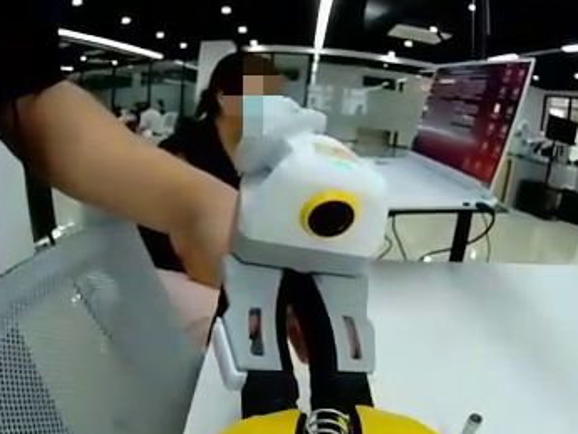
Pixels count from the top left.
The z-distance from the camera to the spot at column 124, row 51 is 5.234 meters.
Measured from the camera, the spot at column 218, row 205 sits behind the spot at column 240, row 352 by 0.104 meters.
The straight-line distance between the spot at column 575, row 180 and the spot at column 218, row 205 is 5.718 meters.
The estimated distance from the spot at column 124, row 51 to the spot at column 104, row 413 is 6.482 meters.
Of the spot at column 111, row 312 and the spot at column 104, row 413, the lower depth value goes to the spot at column 104, row 413.
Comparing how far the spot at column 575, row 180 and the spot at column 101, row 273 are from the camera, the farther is the spot at column 575, row 180.
